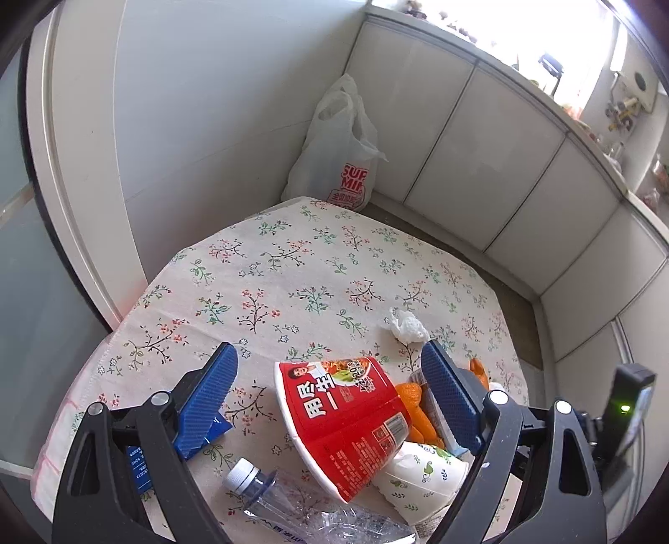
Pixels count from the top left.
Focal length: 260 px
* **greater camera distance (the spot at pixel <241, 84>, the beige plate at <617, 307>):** Beige plate not found.
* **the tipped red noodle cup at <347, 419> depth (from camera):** 17.2 cm.
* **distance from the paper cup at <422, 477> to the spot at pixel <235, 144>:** 63.2 cm.
